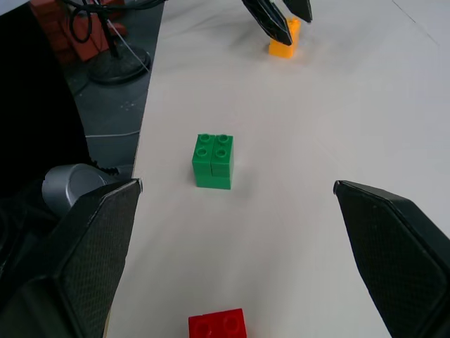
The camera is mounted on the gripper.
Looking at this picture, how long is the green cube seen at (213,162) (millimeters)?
approx. 45 millimeters
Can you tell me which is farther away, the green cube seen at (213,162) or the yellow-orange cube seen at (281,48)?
the yellow-orange cube
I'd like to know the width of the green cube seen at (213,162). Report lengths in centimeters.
approx. 3.1 centimeters
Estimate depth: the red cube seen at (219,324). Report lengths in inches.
approx. 5.4 inches
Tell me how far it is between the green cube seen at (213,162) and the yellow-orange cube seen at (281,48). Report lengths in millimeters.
approx. 210 millimeters
